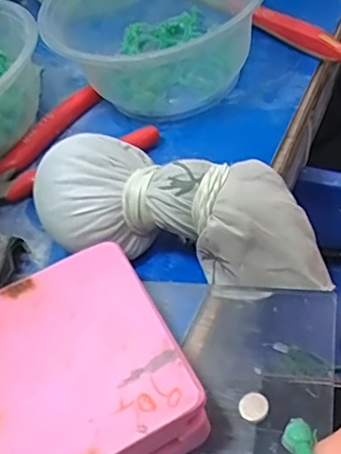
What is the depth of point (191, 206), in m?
0.252
